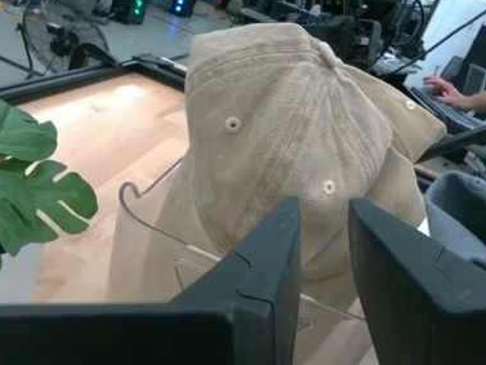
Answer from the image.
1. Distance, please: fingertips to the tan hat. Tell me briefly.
The gap between the jaw tips and the tan hat is about 12.0 cm.
